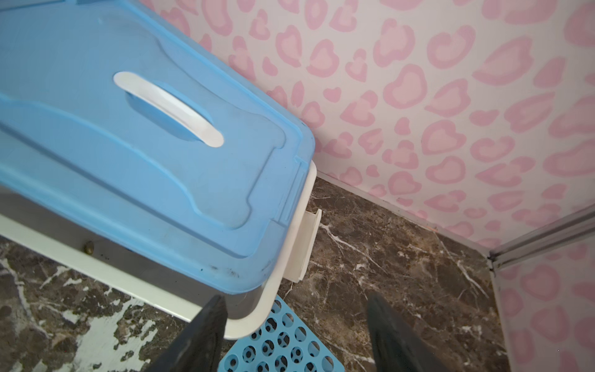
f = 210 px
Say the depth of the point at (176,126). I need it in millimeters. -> 206
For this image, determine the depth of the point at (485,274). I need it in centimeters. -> 46.8
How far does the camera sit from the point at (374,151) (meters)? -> 0.477
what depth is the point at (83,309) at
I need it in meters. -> 0.301
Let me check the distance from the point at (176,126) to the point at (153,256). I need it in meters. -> 0.116
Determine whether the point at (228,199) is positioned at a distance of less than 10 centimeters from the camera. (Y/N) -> N
